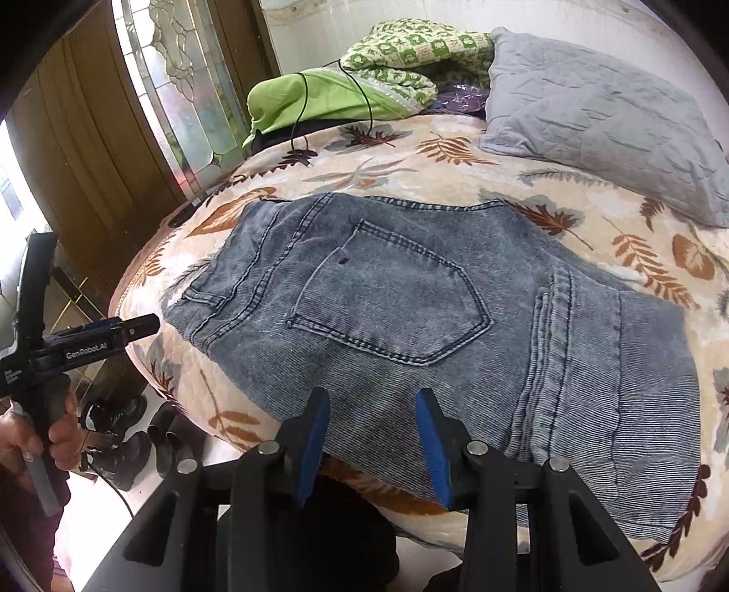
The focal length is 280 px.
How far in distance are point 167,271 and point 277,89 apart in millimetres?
457

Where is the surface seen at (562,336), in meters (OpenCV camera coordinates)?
(0.131, 0.010, 0.158)

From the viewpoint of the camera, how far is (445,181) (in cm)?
33.9

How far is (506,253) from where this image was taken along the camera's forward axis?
21.1cm

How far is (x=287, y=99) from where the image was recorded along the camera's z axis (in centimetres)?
45.3

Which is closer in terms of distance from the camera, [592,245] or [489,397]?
[489,397]

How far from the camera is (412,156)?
397 mm

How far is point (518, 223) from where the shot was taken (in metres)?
0.225

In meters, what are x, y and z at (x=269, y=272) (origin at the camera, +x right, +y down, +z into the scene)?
(-0.082, -0.040, 0.217)

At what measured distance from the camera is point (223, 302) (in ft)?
0.706

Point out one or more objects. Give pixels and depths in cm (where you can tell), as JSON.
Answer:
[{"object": "leaf-print bed blanket", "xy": [456, 150], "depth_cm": 40.8}, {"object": "leaded glass door", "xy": [182, 91]}, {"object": "grey pillow", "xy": [606, 109]}]

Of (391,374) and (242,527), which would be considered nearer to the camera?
(242,527)

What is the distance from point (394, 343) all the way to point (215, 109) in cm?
105.7

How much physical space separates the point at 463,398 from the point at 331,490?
126mm

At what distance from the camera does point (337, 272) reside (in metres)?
0.196

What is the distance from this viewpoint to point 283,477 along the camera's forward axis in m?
0.066

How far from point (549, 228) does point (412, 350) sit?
236mm

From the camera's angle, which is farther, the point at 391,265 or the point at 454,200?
the point at 454,200
